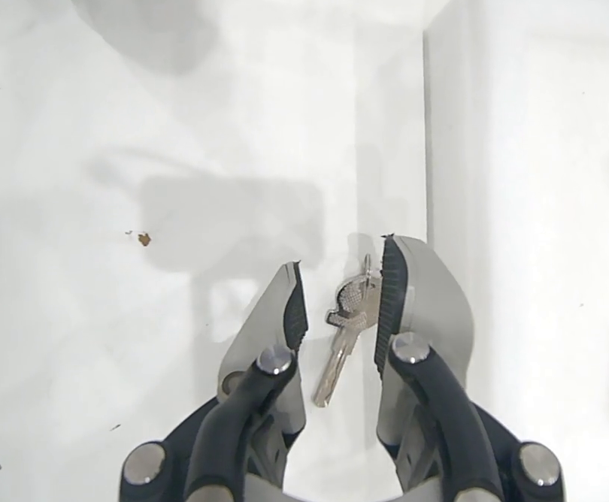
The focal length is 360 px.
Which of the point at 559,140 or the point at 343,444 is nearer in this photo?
the point at 559,140

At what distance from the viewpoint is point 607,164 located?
0.137 m

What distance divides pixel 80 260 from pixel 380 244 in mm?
118

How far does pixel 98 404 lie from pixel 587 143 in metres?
0.227

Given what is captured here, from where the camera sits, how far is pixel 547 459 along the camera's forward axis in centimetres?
6.2

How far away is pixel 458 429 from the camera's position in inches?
2.60

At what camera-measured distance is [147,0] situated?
0.476ft

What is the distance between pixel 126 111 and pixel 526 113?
0.152 metres

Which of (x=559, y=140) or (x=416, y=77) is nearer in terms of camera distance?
(x=559, y=140)

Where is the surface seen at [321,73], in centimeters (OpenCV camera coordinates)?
(0.6, -7.4, 15.3)

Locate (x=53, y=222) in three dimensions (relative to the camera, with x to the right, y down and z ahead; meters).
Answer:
(-0.094, -0.010, 0.145)

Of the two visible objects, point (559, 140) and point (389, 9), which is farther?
point (389, 9)

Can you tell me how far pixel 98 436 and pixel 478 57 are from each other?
206 millimetres

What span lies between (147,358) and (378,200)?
0.116m

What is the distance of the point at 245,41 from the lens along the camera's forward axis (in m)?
0.150

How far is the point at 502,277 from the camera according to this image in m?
0.130

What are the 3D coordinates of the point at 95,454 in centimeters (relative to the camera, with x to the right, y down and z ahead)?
(-8.6, 8.3, 15.0)

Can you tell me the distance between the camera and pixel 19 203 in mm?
143

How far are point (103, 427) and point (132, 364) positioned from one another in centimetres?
2.9

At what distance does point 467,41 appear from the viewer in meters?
0.123

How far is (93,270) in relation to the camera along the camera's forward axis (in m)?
0.147
